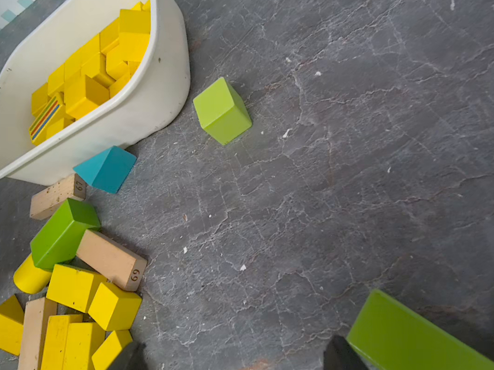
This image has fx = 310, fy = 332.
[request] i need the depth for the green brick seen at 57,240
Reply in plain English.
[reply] About 285 millimeters.
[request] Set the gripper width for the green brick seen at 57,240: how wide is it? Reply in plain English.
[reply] My estimate is 36 millimeters.
